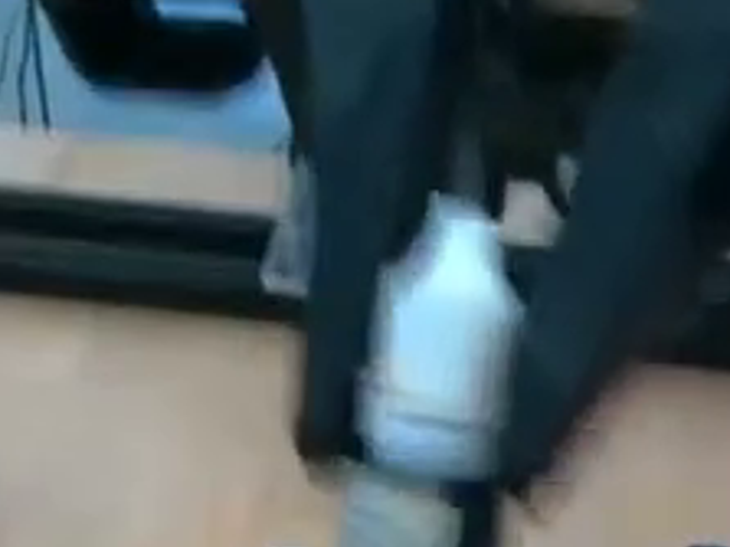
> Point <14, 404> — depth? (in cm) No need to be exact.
About 45 centimetres.
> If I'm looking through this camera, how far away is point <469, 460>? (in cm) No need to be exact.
About 10 centimetres.
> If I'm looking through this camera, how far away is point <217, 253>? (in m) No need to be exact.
About 0.54 metres.
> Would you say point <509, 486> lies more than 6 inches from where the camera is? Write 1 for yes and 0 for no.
0
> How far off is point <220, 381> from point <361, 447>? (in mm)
About 378 millimetres.
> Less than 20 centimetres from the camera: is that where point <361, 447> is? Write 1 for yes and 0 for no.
1
